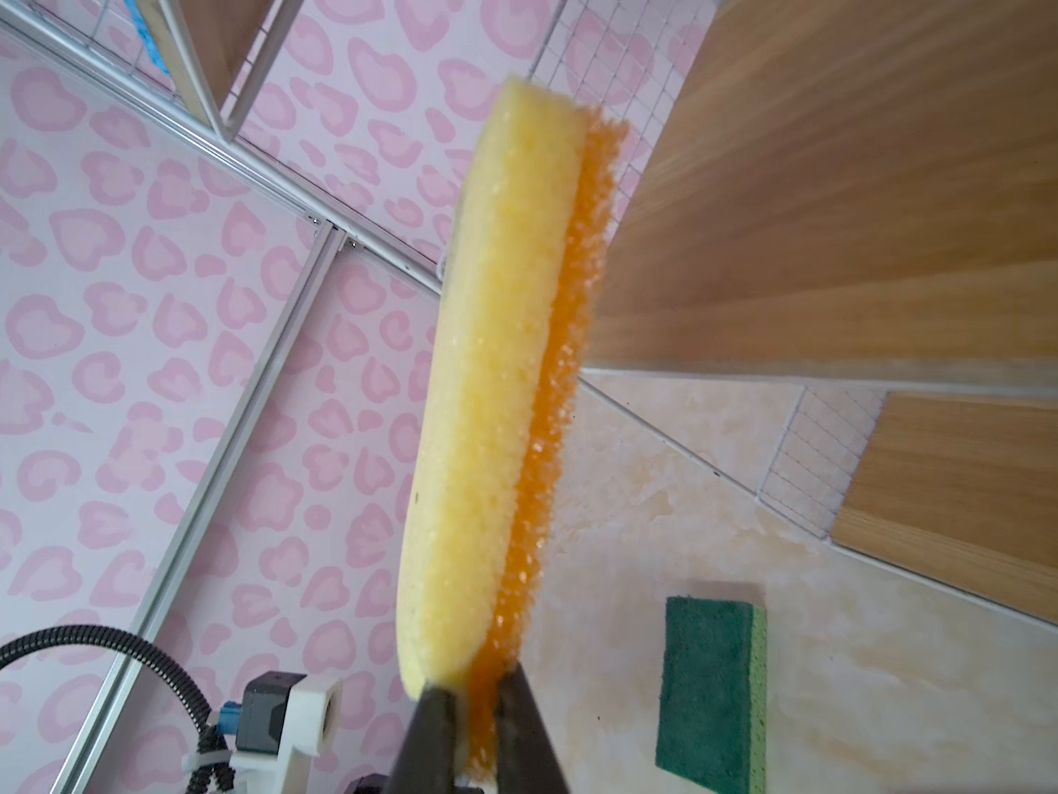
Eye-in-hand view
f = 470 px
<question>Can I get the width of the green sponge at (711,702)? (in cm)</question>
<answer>7</answer>
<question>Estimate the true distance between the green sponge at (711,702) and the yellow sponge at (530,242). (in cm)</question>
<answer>36</answer>
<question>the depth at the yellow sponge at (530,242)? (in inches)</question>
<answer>3</answer>
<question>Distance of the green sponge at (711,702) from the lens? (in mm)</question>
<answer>326</answer>
